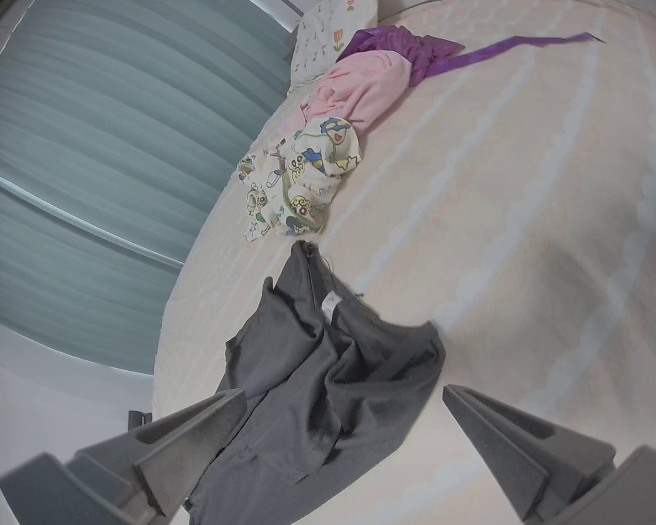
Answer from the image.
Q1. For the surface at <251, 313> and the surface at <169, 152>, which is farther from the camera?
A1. the surface at <169, 152>

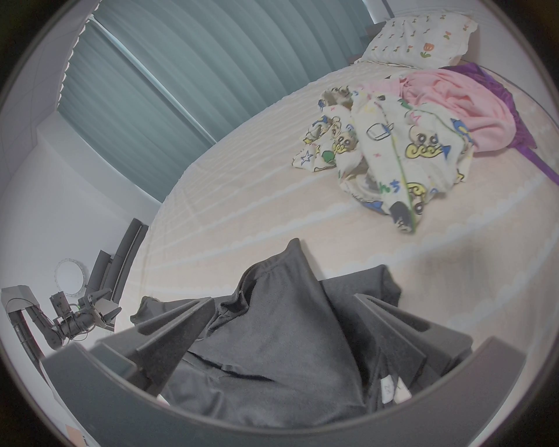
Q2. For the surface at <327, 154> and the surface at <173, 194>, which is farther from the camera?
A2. the surface at <173, 194>

